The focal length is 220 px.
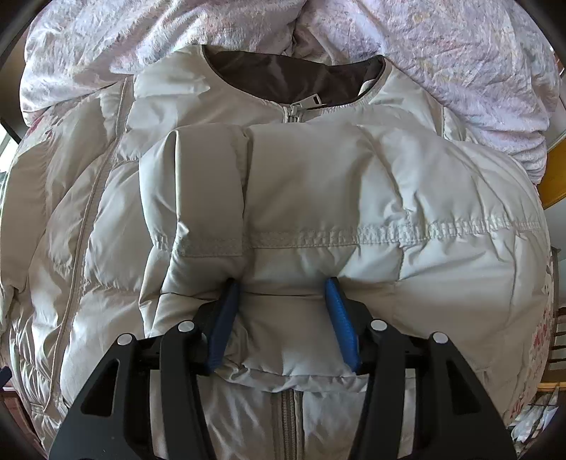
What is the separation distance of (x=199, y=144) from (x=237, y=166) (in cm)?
2.2

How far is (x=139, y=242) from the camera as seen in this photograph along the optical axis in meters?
0.110

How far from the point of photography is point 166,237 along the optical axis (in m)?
0.095

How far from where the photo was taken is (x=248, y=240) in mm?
106

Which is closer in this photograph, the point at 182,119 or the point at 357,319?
the point at 357,319

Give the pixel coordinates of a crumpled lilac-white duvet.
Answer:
(442, 42)

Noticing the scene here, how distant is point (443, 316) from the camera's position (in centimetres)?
9.1

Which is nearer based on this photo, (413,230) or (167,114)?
(413,230)

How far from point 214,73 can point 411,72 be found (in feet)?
0.723

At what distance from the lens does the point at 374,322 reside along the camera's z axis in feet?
0.236

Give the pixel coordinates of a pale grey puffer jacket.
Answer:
[89,247]

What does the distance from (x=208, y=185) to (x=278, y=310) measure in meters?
0.070

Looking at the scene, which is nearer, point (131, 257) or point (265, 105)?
point (131, 257)

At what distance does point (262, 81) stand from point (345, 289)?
0.181 metres

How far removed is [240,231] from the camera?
0.101m

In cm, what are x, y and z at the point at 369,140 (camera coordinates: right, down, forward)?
(5.3, -5.4, 11.7)

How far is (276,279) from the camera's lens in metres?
0.108

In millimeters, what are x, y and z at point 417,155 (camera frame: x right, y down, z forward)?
(82, -45, 108)

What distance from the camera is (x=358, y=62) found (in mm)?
182
